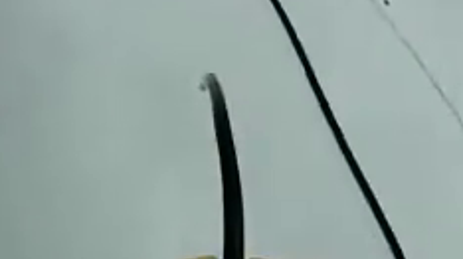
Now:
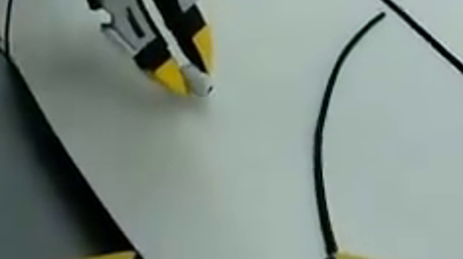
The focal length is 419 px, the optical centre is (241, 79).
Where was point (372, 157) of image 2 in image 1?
[188, 215]
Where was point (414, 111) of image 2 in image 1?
[261, 173]
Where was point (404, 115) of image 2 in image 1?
[247, 174]
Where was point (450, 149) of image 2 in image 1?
[286, 232]
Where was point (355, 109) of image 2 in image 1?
[190, 148]
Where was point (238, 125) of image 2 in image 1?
[46, 122]
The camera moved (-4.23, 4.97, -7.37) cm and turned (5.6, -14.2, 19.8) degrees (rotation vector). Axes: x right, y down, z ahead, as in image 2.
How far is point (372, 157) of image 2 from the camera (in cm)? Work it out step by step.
Match in image 1: (188, 215)
Lens distortion: too large to triangulate
Depth ≈ 33.8 cm
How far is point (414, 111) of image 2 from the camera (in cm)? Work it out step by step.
Match in image 1: (261, 173)
Lens distortion: too large to triangulate
Depth ≈ 37.2 cm
